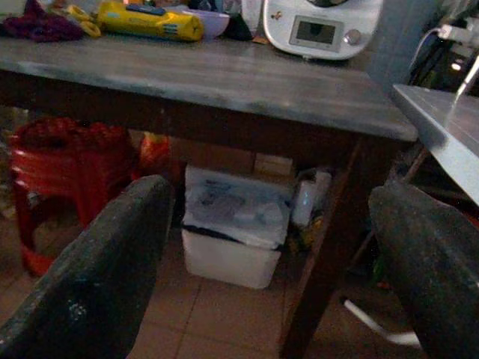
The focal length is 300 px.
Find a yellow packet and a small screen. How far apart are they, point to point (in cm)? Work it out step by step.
Yellow packet: pixel (147, 21), depth ≈ 72.3 cm
Small screen: pixel (323, 28), depth ≈ 72.9 cm
Gap across the image ≈ 42.2 cm
Depth gap = 72.9 - 72.3 = 0.6 cm
Total distance = √(gap across the image² + depth gap²) = √(42.2² + 0.6²) = 42.2 cm
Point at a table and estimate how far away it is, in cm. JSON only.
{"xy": [225, 75], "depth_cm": 54.5}
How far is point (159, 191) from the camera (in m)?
0.09
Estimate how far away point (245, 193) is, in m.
1.00
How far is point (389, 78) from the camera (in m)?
0.97
